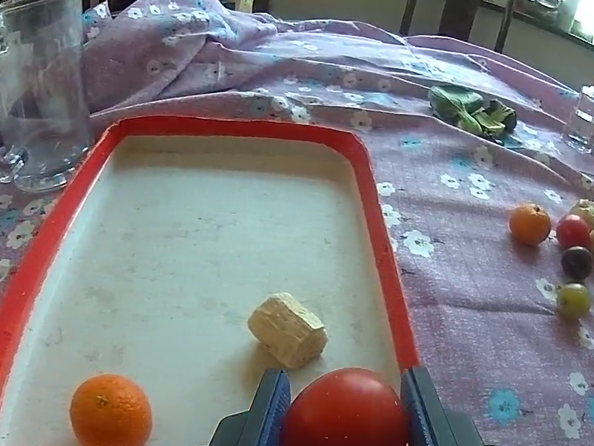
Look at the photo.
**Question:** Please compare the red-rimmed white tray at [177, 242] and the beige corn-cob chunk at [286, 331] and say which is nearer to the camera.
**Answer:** The beige corn-cob chunk

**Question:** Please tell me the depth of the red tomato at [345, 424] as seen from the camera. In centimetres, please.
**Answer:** 10 centimetres

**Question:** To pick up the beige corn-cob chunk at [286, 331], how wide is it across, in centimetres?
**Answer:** 3 centimetres

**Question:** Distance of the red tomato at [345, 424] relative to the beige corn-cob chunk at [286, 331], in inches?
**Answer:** 4 inches

